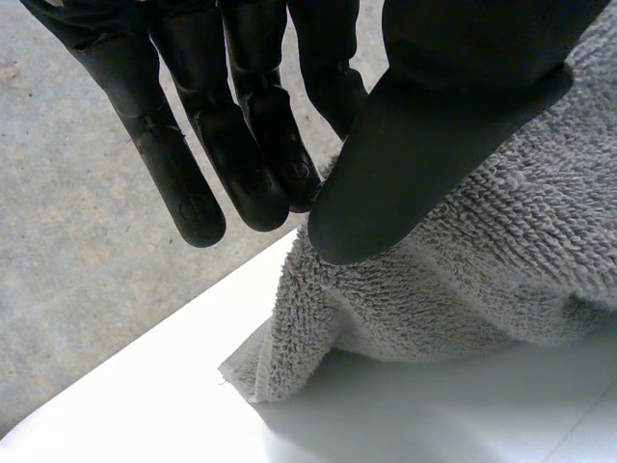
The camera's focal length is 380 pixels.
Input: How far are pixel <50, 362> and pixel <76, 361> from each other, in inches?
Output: 1.3
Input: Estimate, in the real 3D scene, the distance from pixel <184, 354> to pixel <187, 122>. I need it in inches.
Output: 13.8
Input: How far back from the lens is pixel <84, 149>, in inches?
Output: 21.6
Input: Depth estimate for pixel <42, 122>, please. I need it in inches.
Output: 20.8
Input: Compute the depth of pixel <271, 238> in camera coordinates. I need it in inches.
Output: 26.0
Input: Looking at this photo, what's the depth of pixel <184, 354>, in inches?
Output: 18.2
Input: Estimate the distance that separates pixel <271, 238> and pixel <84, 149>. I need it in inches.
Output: 12.4
